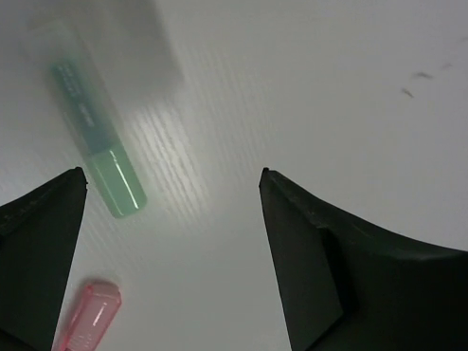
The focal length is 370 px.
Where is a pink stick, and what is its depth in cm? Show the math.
Location: (85, 321)
Opposite edges: (68, 314), (104, 332)
Span in the image = √((104 − 68)² + (332 − 314)²) = 40 px
Physical span ≈ 2.9 cm
Depth = focal length × physical span / span in the image = 370 × 2.9 / 40 = 26.8 cm
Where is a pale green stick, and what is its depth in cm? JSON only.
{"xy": [95, 139], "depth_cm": 22.0}
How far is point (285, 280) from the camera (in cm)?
11.5
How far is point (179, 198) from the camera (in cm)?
24.9
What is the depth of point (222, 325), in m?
0.299
